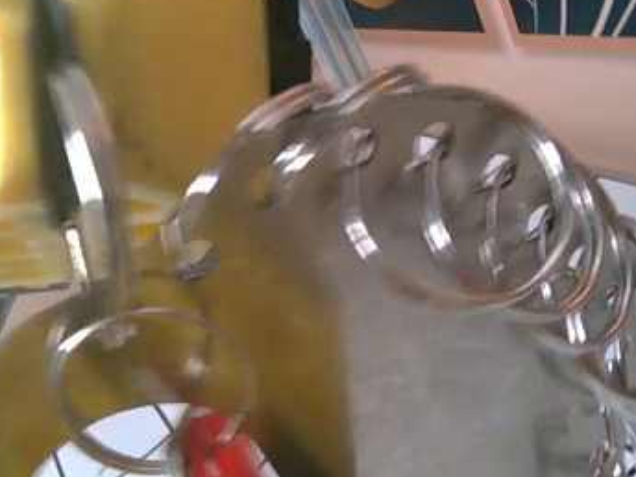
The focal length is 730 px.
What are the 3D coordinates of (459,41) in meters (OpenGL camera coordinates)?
(0.132, 0.185, -0.706)

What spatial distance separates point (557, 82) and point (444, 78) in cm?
15.4

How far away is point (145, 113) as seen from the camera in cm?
6.6

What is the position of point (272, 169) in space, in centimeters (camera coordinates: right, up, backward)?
(-0.5, 0.7, -7.7)

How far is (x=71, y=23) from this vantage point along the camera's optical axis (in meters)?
0.058

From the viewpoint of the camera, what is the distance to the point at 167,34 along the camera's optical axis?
0.068 metres

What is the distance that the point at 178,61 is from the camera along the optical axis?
0.070m

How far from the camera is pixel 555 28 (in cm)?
59.5

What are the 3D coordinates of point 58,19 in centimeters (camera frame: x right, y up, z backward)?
(-2.1, 1.8, -5.9)

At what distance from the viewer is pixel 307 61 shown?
15.3 cm

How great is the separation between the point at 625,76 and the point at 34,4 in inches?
22.73

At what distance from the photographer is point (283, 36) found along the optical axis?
0.147 m

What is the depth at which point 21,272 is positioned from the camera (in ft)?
0.293

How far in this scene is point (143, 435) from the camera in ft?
2.008
